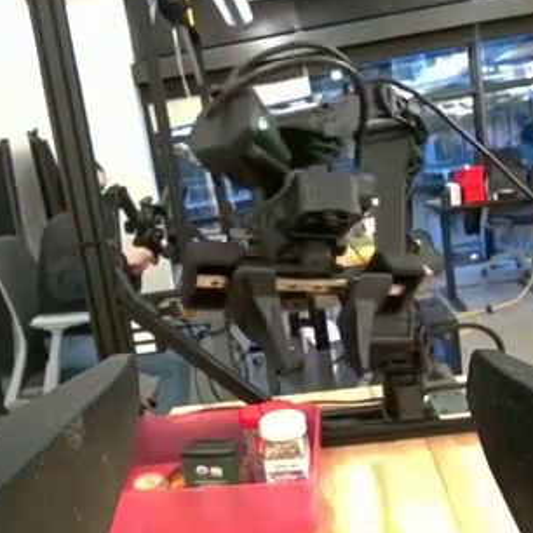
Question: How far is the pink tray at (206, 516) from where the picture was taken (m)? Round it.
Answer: about 0.54 meters

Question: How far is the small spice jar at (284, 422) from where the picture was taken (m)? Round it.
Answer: about 0.56 meters

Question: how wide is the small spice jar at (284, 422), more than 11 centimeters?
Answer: no

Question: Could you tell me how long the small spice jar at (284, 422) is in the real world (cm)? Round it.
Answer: about 7 centimeters

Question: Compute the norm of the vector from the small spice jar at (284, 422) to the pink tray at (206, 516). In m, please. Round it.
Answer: about 0.12 meters

